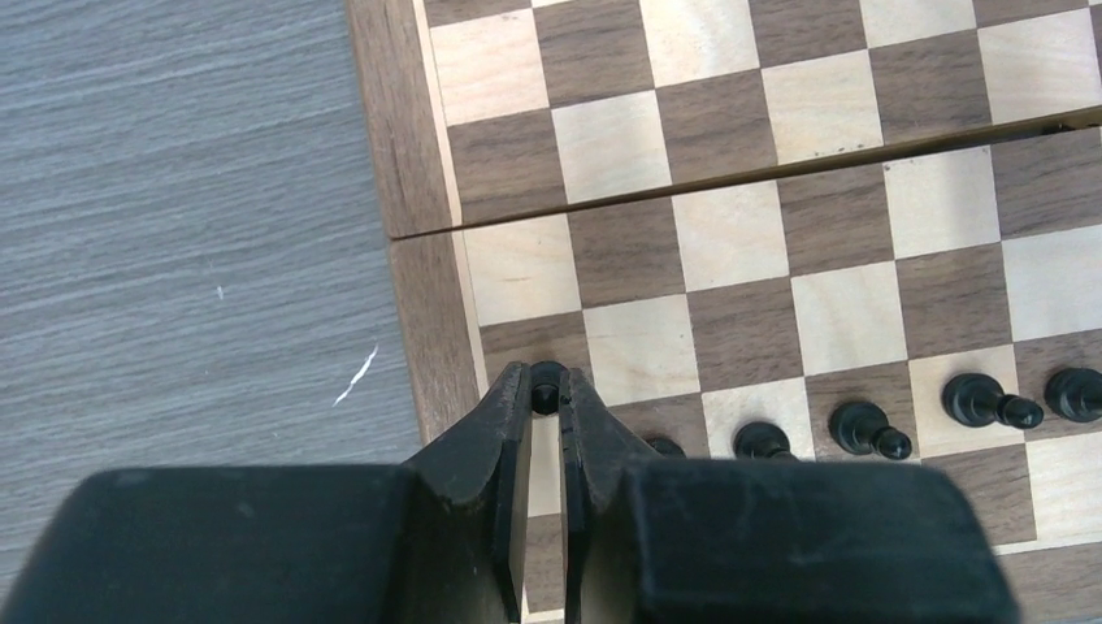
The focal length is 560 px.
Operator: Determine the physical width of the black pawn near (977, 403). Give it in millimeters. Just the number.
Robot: 12
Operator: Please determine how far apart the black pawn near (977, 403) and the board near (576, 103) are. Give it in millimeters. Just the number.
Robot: 141
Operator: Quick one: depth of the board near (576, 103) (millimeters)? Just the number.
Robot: 161
